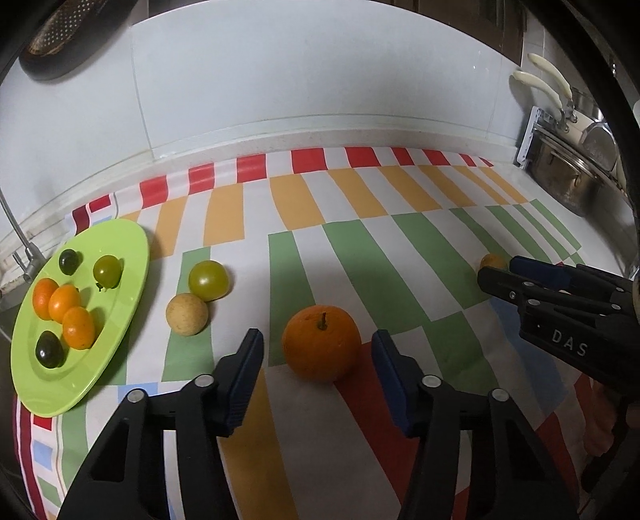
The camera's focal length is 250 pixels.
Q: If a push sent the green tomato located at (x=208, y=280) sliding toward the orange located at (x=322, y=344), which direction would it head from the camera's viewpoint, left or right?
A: right
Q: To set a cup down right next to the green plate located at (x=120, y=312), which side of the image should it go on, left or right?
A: left
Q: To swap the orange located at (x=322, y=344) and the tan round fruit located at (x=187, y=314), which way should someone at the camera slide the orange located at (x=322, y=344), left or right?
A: left
